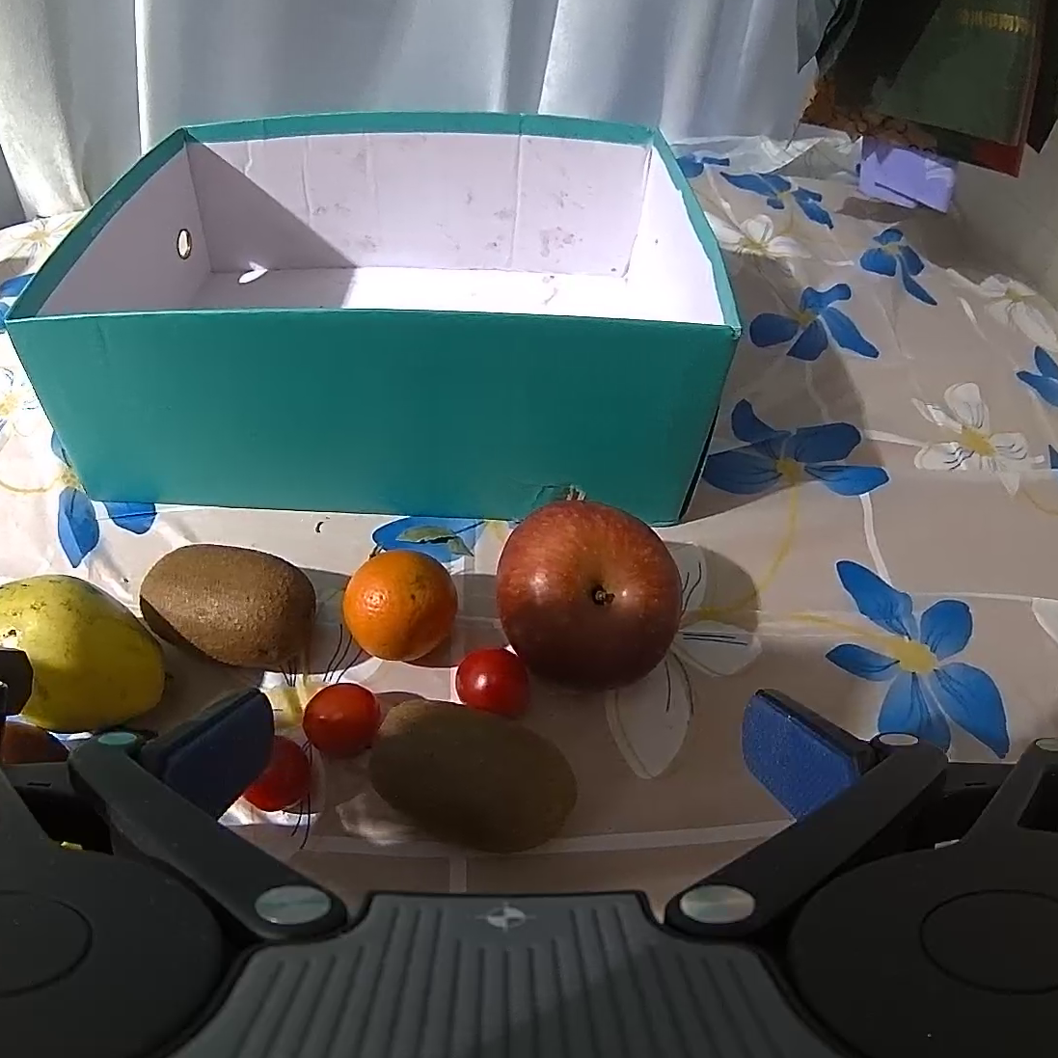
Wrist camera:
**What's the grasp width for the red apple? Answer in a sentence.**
The width across the red apple works out to 63 mm.

